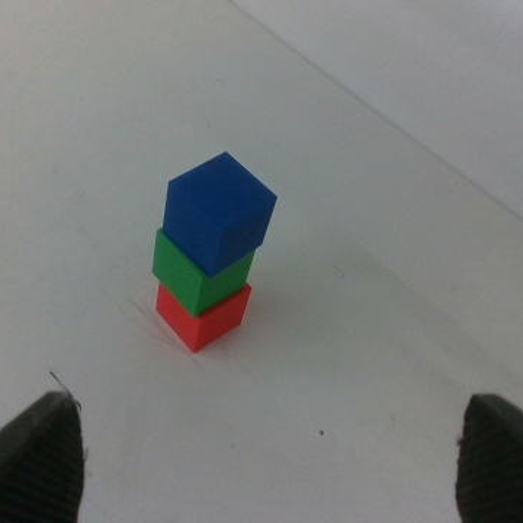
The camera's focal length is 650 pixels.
(1) Does the blue cube at pixel (218,201) measure narrower than 2 inches?
Solution: No.
(2) If the blue cube at pixel (218,201) marks the destination, how far should the green cube at pixel (199,291) travel left/right, up/down and forward/back as the camera sees it? (in inches) Positive means right and up and forward.
Solution: 0.5, 2.3, -1.6
